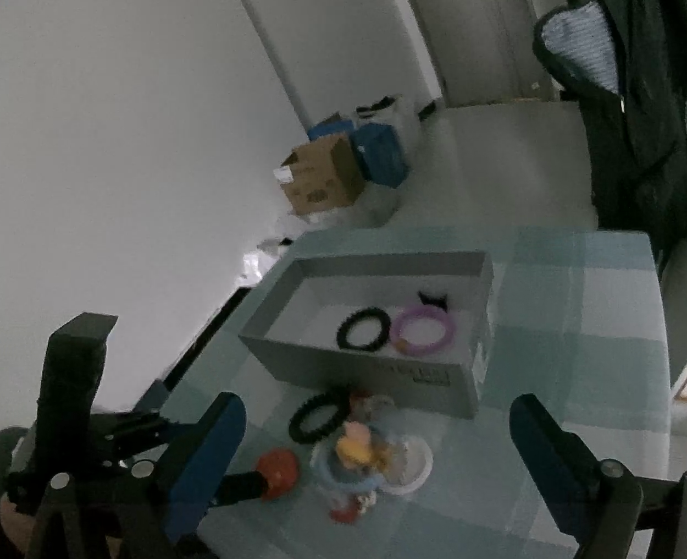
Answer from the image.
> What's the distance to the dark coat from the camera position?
about 25.2 cm
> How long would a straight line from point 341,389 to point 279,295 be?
about 10.6 cm
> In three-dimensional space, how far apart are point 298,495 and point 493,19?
about 254.6 cm
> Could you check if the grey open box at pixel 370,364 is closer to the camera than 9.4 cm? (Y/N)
N
